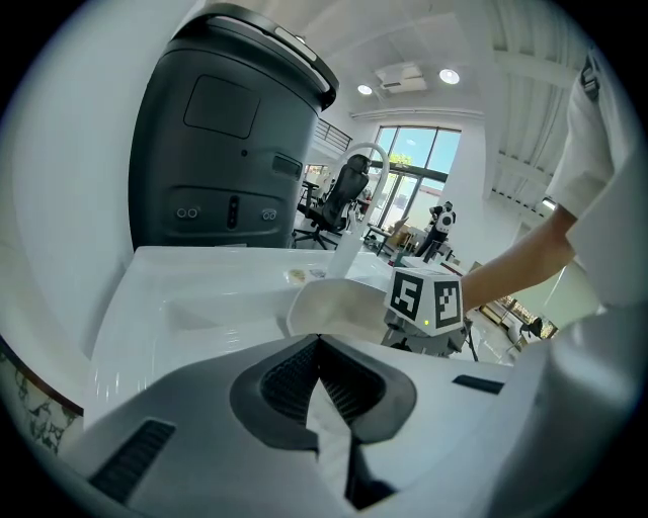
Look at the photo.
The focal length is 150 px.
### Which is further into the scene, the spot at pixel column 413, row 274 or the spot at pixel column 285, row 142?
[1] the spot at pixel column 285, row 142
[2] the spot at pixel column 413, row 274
1

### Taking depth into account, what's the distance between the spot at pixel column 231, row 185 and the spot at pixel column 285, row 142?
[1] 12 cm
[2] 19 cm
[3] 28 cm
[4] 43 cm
2

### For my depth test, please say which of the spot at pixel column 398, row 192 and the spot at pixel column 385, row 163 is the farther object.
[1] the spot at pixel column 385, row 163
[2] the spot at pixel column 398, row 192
2

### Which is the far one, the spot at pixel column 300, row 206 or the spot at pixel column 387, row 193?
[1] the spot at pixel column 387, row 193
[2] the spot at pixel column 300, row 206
1

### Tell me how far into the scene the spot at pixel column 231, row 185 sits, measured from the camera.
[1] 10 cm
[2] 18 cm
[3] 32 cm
3

